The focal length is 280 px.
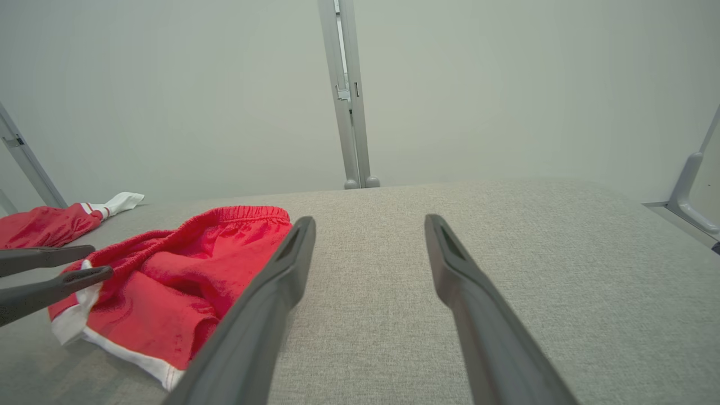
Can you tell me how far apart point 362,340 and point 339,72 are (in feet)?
1.902

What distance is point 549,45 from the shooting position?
0.569m

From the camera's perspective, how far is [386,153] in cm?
72.2

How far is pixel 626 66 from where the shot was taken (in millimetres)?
573

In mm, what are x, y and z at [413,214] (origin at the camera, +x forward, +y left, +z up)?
(358, -70, -16)

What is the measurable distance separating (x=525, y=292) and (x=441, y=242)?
0.638 feet

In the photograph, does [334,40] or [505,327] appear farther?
[334,40]

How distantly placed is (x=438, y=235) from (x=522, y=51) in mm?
669

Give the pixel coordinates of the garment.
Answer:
(185,270)

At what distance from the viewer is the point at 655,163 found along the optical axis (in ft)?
2.240

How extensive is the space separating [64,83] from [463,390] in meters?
1.038

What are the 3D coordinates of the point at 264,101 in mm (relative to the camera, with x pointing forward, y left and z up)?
(668, 231, 243)

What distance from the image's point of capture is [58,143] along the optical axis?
742 mm

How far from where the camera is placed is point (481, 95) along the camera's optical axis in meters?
0.633

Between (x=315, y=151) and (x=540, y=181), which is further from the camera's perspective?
(x=315, y=151)

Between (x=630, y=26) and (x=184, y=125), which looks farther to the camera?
(x=184, y=125)

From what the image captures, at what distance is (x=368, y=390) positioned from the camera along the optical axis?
0.182 m

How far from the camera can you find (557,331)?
0.671 feet
